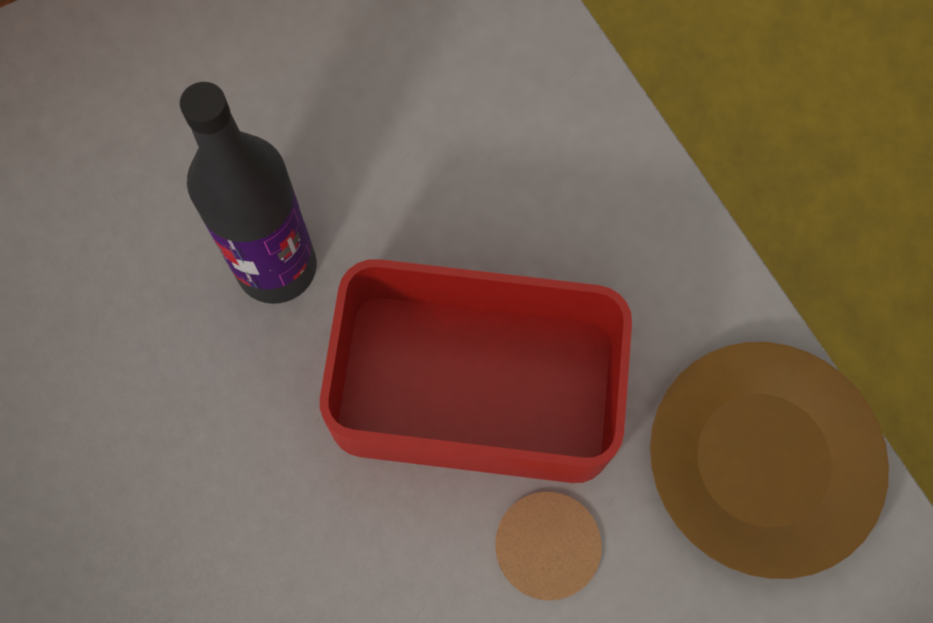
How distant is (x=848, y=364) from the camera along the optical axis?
5.485ft

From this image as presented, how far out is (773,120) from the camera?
5.937 feet

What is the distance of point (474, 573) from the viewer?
0.882 meters

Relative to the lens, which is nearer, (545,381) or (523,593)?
(523,593)

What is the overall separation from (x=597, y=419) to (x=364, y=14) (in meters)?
0.474

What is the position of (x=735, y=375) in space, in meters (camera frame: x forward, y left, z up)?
(0.928, -0.241, -0.057)

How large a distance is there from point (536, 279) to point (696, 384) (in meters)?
0.177

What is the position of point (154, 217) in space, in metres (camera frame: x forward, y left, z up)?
(0.980, 0.296, 0.089)

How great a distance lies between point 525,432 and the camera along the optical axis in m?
0.917

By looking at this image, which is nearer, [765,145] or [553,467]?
[553,467]

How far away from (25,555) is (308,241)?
14.15 inches

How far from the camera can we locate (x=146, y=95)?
1.021 m

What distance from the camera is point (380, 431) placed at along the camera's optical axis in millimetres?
916

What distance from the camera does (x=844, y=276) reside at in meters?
1.720

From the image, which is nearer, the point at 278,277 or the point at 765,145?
the point at 278,277

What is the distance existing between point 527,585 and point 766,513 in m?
0.217

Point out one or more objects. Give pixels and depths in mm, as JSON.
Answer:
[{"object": "plate", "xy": [769, 460], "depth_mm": 911}, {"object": "coaster", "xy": [548, 546], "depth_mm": 886}]

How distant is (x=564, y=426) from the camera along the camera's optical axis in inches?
36.20
